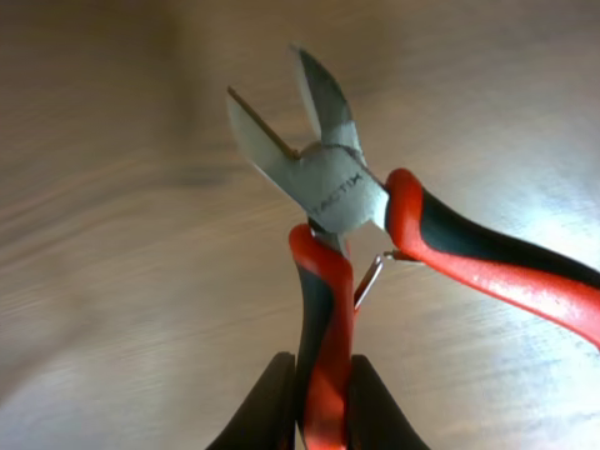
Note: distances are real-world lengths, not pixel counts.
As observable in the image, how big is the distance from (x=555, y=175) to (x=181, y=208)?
0.165 m

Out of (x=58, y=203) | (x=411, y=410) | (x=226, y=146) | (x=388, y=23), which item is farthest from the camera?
(x=411, y=410)

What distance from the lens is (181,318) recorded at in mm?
220

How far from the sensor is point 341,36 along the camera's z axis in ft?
0.499

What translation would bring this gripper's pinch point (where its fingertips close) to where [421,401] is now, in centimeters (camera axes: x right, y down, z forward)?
(6.5, 6.6, 13.2)

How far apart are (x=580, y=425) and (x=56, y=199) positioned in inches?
11.98

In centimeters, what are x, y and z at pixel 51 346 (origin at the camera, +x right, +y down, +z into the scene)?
(-14.4, 7.1, 24.0)

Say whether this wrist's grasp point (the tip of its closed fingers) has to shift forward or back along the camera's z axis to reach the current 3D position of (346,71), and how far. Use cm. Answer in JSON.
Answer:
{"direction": "forward", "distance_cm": 6.2}

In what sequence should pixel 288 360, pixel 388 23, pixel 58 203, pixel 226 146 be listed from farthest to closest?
pixel 58 203 > pixel 226 146 > pixel 388 23 > pixel 288 360

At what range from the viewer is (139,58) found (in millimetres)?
164

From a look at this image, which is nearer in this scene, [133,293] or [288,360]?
[288,360]

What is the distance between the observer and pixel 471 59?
150 mm

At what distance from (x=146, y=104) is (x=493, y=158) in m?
0.146

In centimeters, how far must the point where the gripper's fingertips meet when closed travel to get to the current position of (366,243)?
10.0

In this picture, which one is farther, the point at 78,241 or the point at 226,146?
the point at 78,241

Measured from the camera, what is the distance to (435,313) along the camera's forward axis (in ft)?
0.656

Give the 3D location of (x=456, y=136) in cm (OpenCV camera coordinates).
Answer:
(6.4, -3.6, 16.3)

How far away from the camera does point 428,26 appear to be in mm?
147

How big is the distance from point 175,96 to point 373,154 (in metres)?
0.085

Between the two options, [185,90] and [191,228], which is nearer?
[185,90]

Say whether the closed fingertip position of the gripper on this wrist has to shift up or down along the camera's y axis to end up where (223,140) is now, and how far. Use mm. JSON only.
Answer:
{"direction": "up", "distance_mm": 71}

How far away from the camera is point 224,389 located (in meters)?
0.240

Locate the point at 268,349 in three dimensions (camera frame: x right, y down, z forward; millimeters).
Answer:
(-17, 68, 223)

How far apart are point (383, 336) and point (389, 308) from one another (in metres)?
0.019

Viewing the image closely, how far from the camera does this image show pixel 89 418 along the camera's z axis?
0.265 m

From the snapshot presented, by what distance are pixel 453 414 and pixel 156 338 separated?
17.4 centimetres

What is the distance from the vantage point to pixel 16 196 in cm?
19.9
